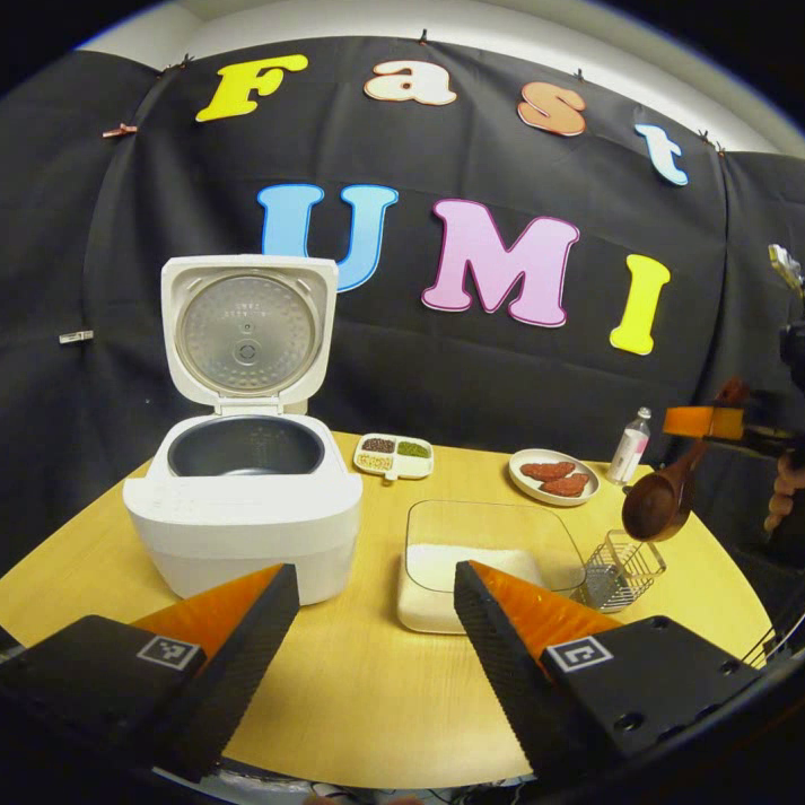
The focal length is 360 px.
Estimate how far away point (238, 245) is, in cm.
75.9
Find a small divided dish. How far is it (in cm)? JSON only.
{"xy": [393, 455], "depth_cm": 71.5}
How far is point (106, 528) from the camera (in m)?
0.400
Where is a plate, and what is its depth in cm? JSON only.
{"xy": [551, 478], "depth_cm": 65.5}
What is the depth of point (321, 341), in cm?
50.2
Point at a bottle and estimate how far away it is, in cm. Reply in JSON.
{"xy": [630, 444], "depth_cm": 61.6}
